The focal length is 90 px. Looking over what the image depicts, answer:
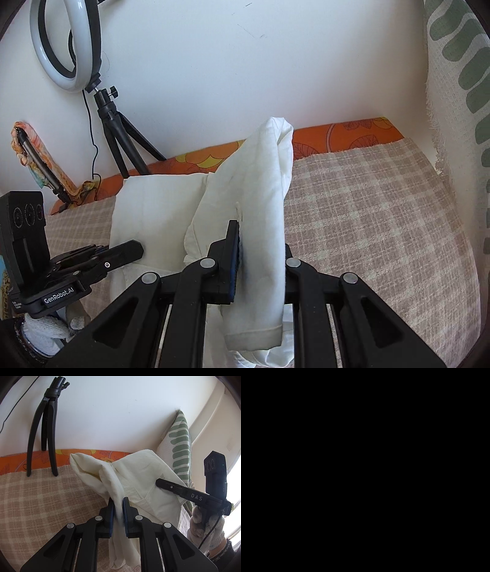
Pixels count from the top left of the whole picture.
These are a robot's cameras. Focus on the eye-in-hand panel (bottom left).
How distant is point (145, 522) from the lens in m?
0.075

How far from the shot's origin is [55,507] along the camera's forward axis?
0.434 ft

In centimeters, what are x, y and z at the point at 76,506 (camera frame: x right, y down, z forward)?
(-8.0, 6.0, 15.8)

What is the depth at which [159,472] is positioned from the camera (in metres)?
0.196

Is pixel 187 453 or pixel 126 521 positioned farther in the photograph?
pixel 187 453

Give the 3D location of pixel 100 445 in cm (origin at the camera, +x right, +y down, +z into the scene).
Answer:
(-6.7, -11.6, 33.3)

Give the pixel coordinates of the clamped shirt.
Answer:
[144,481]

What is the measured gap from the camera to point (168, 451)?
1.493 ft

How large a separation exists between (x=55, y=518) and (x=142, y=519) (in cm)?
14.1

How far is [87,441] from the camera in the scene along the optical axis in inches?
11.26

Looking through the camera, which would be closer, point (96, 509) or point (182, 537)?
point (182, 537)

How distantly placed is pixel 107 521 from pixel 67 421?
0.251 metres

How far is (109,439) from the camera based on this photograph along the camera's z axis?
33.4cm

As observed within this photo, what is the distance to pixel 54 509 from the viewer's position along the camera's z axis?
0.128 m

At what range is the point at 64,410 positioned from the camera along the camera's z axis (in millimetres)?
158

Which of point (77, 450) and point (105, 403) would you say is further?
point (77, 450)

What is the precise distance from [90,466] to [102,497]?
10.0 centimetres

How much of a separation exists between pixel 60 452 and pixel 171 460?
20.77 inches
